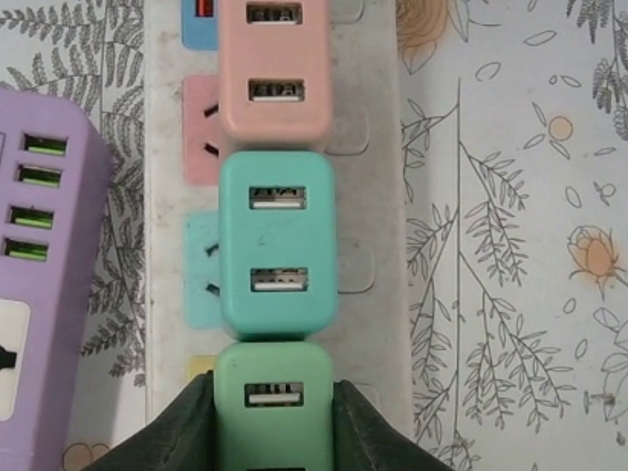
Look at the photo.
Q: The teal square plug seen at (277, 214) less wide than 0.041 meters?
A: yep
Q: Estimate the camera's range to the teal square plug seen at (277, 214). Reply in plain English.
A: Close to 0.130 meters.
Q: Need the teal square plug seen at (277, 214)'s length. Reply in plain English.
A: Approximately 0.041 meters.
